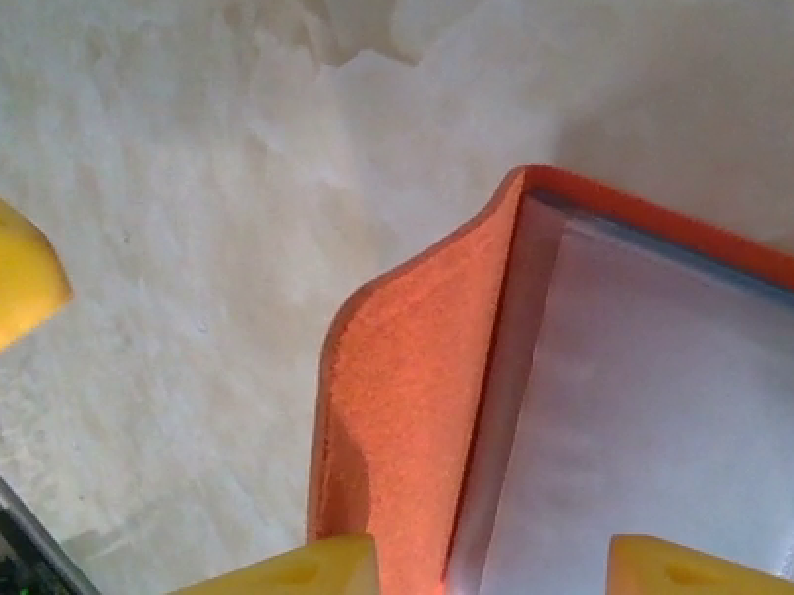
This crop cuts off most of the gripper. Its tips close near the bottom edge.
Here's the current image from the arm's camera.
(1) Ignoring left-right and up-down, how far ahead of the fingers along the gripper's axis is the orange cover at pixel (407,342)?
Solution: About 0.032 meters
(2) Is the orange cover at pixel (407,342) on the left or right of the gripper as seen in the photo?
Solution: Left
